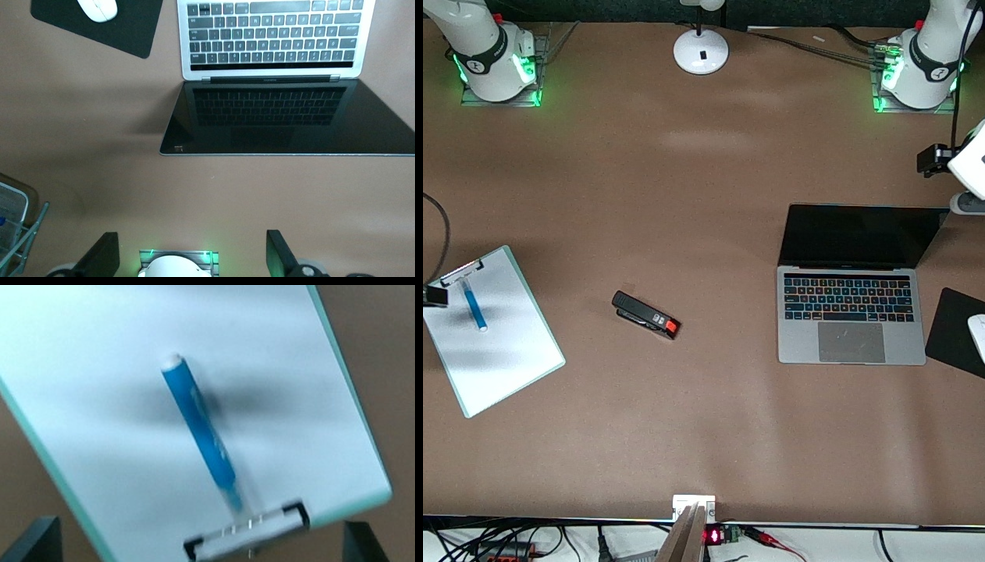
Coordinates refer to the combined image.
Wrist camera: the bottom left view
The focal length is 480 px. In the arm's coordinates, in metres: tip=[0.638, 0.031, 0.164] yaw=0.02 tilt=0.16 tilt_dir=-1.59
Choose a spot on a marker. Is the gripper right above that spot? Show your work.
Marker: pixel (201, 431)
Where the gripper would land: (221, 380)
Offset right in the image ~ -0.014 m
Offset up in the image ~ -0.031 m
Image right, in the arm's axes = (cos(yaw), sin(yaw)) = (cos(0.02), sin(0.02)) = (1.000, 0.020)
Image up, in the arm's axes = (-sin(yaw), cos(yaw)) = (-0.020, 1.000)
Move = offset right * image right + offset up * image up = -0.014 * (1.000, 0.020) + (-0.031) * (-0.020, 1.000) = (-0.013, -0.031) m
Target = tip + move = (0.638, 0.031) + (-0.013, -0.031) = (0.625, 0.000) m
Length of the move = sqrt((-0.013)**2 + (-0.031)**2) = 0.034 m
Lined up (within 0.02 m)? 0.034 >= 0.02, so no
